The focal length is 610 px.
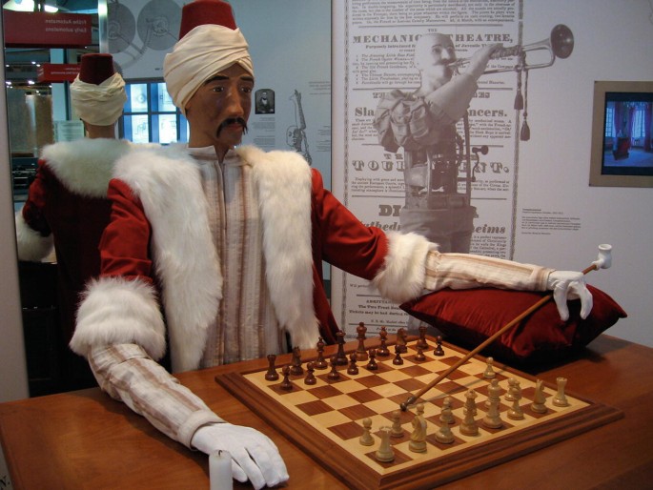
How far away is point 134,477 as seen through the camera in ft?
3.53

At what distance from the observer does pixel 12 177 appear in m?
2.07

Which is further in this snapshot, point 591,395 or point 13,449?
point 591,395

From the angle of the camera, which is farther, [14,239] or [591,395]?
[14,239]

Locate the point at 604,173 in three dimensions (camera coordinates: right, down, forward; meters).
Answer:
(1.35, -0.35, 2.97)

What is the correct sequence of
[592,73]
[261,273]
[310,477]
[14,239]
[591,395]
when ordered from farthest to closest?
[592,73] → [14,239] → [261,273] → [591,395] → [310,477]

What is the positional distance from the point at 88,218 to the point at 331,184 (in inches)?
56.8

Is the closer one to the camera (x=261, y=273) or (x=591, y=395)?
(x=591, y=395)

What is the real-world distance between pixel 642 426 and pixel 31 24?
218 centimetres

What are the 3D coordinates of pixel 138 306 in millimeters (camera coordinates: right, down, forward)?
(-444, 145, 1443)

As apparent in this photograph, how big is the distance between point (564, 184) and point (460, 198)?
50cm

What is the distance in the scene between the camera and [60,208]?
2.05 metres

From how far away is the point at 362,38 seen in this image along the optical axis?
305 cm

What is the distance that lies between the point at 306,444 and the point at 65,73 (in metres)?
1.65

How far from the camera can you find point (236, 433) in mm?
1090

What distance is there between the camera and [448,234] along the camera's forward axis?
10.2ft

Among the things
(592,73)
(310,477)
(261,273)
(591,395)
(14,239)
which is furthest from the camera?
(592,73)

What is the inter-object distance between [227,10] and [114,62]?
83cm

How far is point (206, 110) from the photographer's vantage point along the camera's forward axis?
175cm

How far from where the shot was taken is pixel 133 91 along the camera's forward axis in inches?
92.8

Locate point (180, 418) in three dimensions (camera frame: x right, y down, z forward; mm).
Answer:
(-279, 332, 1167)

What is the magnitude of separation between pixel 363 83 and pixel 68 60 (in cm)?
145

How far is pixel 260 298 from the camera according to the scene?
179 centimetres
